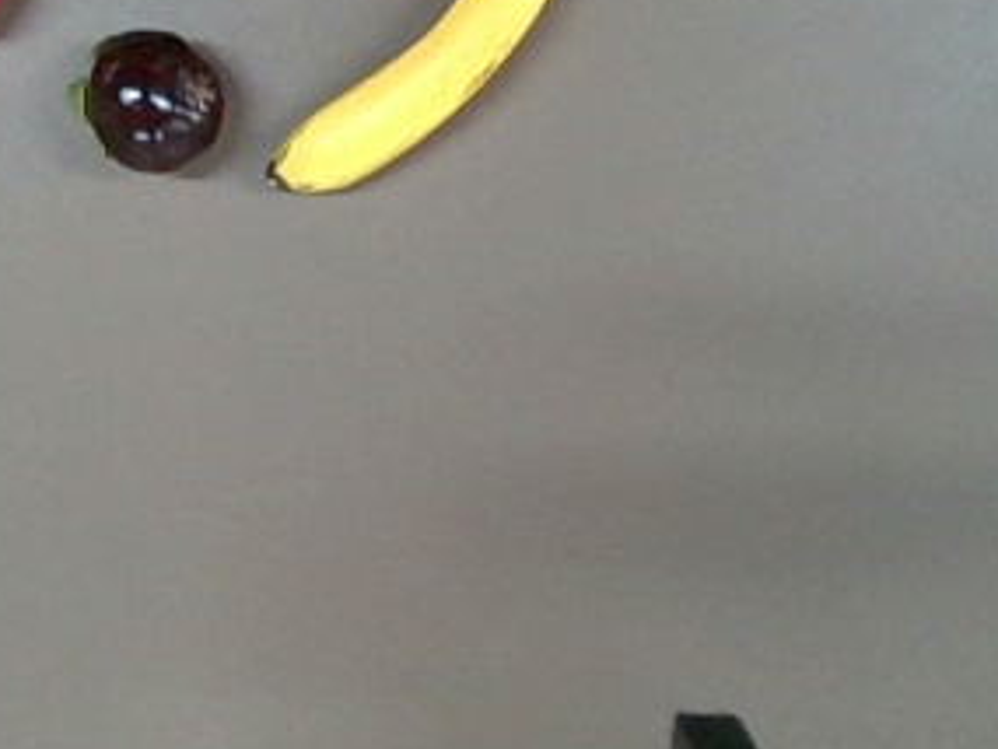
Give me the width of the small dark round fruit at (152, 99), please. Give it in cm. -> about 5.4cm
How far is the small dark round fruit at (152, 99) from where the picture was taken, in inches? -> about 22.3in
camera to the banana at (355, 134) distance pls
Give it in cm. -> about 57.8cm
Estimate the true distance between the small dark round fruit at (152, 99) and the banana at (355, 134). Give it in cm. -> about 8.6cm
